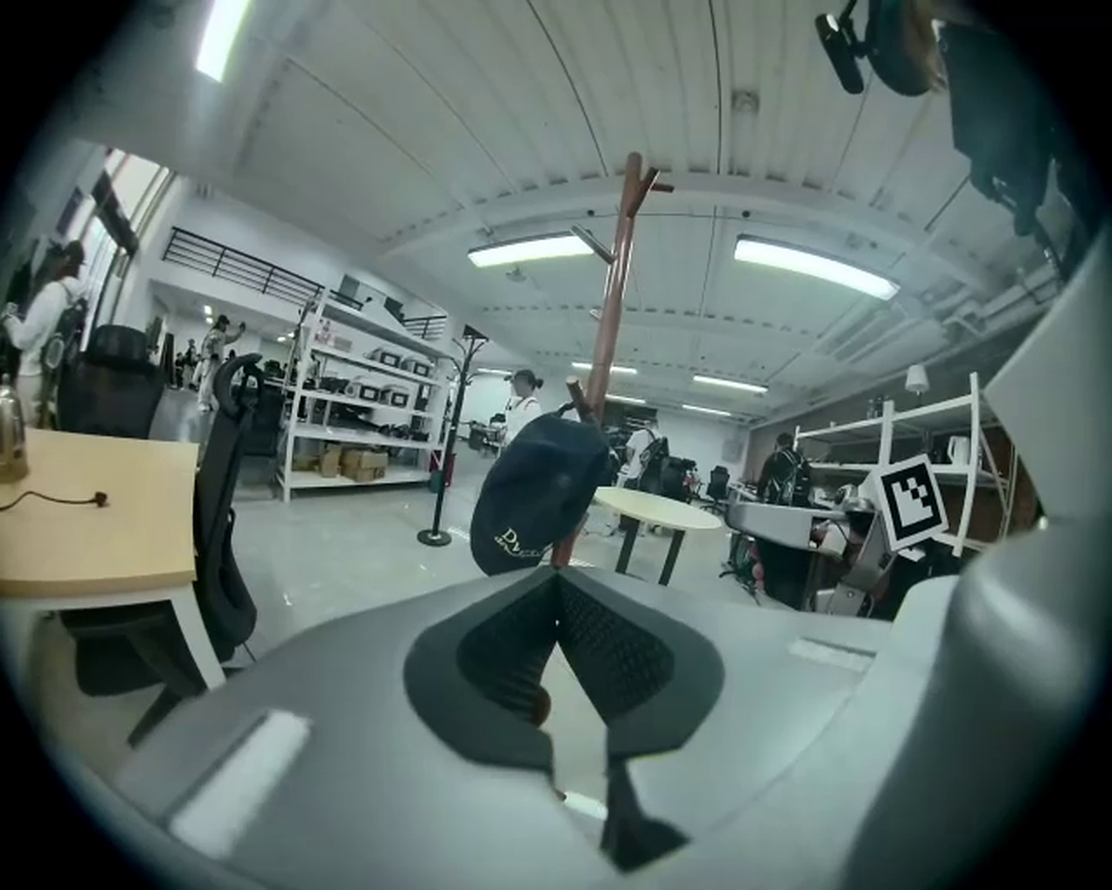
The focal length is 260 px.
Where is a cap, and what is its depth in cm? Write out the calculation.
Pixel: (530, 498)
Edge pixels: (490, 468), (578, 522)
Apparent span = sqrt((578 - 490)**2 + (522 - 468)**2) = 103 px
Real span ~ 12.3 cm
Distance from the camera = focal length * real span / apparent span = 260 * 12.3 / 103 = 31.0 cm
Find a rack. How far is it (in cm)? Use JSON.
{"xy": [610, 294], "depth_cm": 39.3}
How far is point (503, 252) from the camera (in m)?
1.917
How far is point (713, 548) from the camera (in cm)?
335.9
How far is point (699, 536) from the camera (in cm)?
385.9
